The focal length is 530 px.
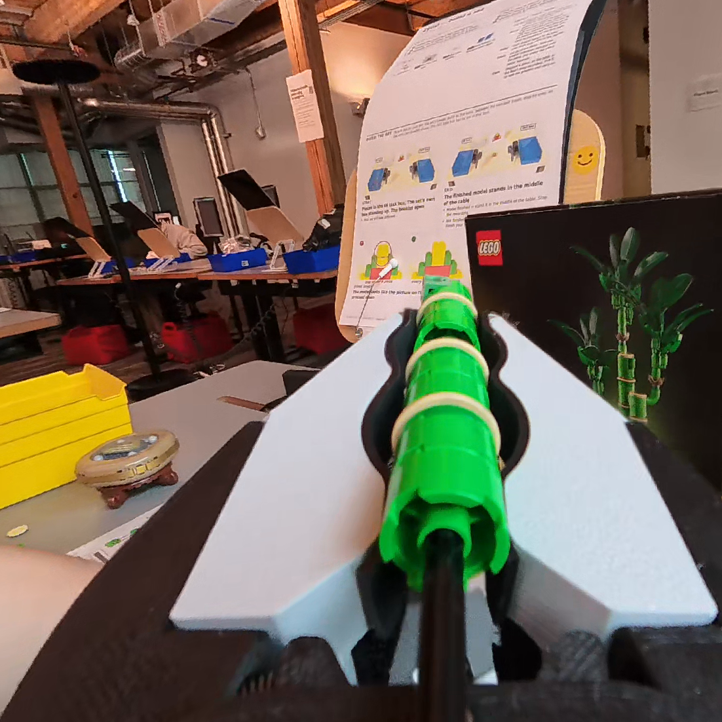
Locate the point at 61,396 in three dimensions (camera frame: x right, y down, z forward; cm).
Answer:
(-43.2, 5.4, 88.8)

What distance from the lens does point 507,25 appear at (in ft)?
1.767

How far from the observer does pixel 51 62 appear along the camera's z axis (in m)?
3.100

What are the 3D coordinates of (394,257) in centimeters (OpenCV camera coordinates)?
(4.7, -11.9, 61.0)

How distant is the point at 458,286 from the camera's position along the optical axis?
0.496ft

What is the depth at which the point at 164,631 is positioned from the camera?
67 millimetres

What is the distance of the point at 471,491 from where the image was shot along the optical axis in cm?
6.4

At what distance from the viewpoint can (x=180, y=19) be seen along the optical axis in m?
4.949

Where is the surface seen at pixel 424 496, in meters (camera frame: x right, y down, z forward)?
(0.009, 0.017, 0.064)

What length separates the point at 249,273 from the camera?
9.992 feet

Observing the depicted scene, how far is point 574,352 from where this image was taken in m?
0.329

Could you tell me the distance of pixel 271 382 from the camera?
99.3cm
